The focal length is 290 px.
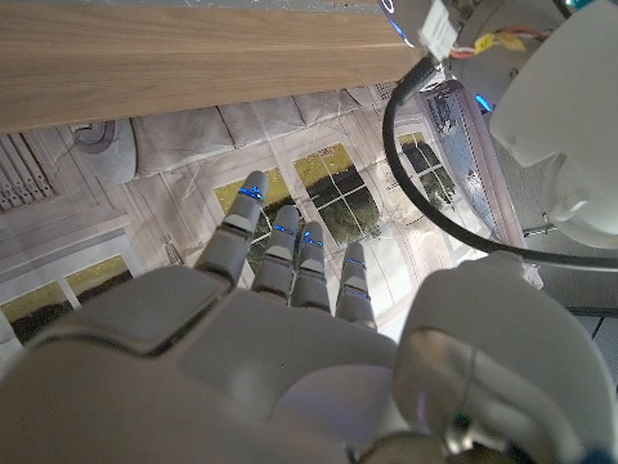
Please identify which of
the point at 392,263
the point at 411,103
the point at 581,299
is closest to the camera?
the point at 392,263

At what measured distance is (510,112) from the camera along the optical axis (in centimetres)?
13.6

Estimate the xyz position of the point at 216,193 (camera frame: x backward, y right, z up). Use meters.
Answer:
(-0.641, -0.187, 0.072)

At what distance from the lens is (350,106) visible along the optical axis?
80.5 centimetres

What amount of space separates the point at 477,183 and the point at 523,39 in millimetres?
1031

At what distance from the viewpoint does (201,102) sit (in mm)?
632

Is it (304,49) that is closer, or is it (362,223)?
(304,49)

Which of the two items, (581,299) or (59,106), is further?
(581,299)

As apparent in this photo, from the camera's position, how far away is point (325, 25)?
530 mm

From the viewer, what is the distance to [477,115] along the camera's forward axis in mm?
1014

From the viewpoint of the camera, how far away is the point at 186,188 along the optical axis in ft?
2.061

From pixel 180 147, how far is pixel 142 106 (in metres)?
0.089

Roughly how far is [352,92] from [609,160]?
0.796 metres

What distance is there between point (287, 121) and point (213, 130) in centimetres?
17.3

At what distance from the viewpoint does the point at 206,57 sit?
50.8cm

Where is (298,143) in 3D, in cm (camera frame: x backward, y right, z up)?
(-73.0, -2.2, 20.1)

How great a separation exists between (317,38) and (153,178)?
15.90 inches

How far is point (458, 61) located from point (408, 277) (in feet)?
2.038

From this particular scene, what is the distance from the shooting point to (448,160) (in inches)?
38.10

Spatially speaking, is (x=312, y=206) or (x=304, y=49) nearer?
(x=304, y=49)

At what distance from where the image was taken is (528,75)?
12.4cm

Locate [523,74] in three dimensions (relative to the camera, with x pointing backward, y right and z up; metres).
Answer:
(-0.126, 0.103, 0.070)

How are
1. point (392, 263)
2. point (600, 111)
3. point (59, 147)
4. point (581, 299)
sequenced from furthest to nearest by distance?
point (581, 299) → point (392, 263) → point (59, 147) → point (600, 111)
